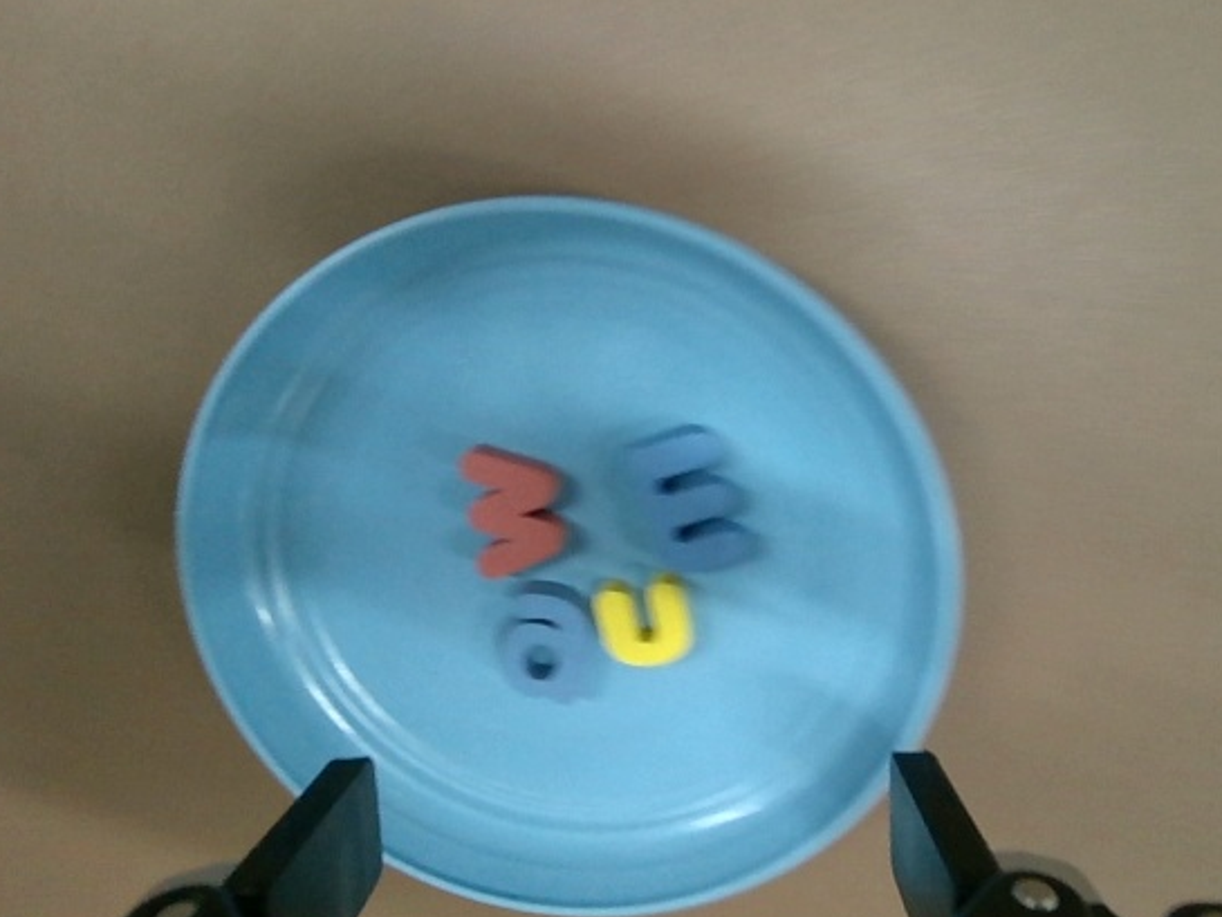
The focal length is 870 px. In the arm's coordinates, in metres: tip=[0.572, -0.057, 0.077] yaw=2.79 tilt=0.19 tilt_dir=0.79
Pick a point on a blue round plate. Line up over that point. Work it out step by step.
Blue round plate: at (308, 422)
Spot straight below the gripper: (670, 601)
Offset right in the image ≈ -0.093 m
Offset up in the image ≈ 0.048 m
Image right, in the arm's axes = (cos(yaw), sin(yaw)) = (cos(2.79), sin(2.79)) = (-0.939, 0.344)
Image up, in the arm's axes = (-sin(yaw), cos(yaw)) = (-0.344, -0.939)
Move = offset right · image right + offset up · image up = -0.093 · (-0.939, 0.344) + 0.048 · (-0.344, -0.939) = (0.071, -0.077) m
Target = tip + move = (0.572, -0.057) + (0.071, -0.077) = (0.643, -0.134) m
Distance to move = √(0.071² + (-0.077)²) = 0.105 m
Lined up already (within 0.02 m)? 0.105 ≥ 0.02, so no
